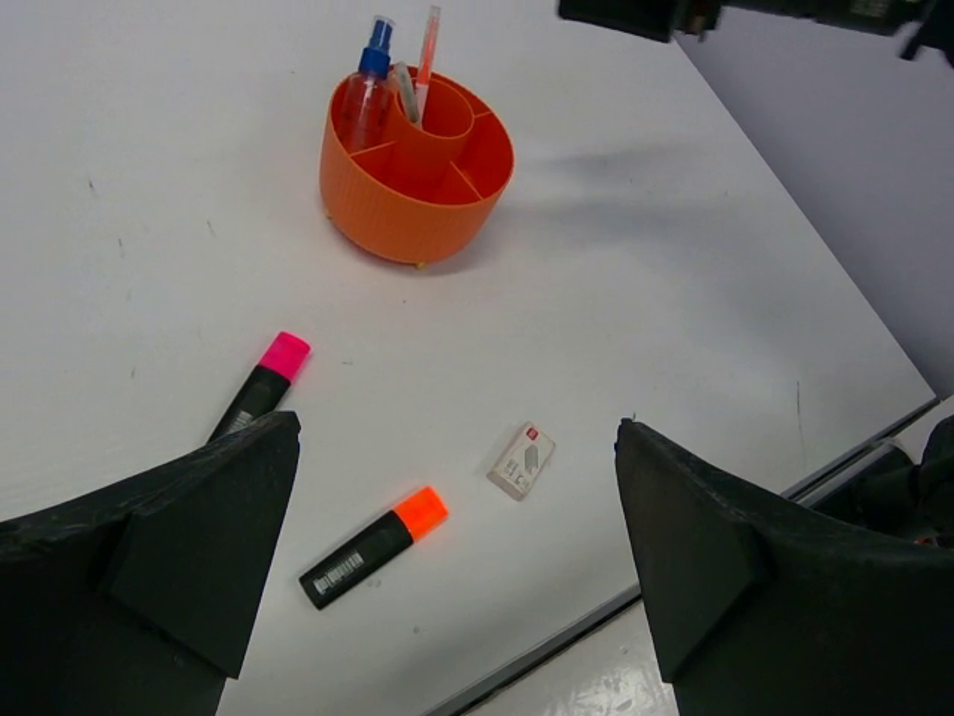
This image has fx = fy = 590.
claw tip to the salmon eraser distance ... 308 millimetres
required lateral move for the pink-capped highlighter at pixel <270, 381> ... left
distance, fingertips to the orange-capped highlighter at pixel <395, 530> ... 259 millimetres
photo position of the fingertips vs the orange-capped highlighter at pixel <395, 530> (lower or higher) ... higher
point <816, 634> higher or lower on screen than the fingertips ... lower
